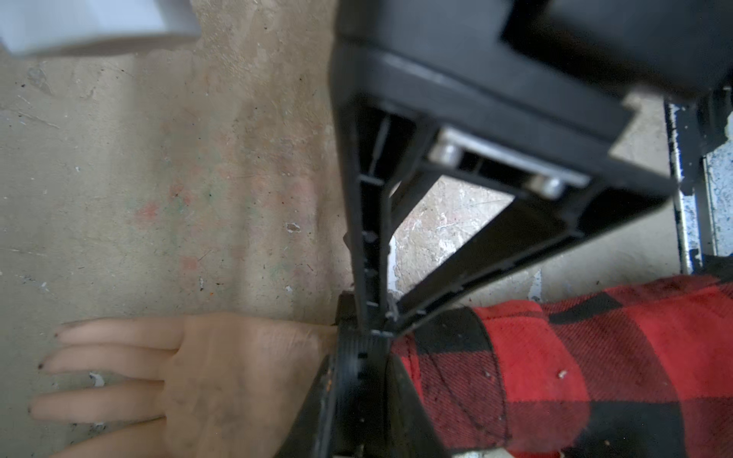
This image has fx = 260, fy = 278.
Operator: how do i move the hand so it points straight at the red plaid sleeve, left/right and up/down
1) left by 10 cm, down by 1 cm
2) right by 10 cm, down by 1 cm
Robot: 2
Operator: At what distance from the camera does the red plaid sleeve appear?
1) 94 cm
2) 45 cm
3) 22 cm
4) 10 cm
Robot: 4
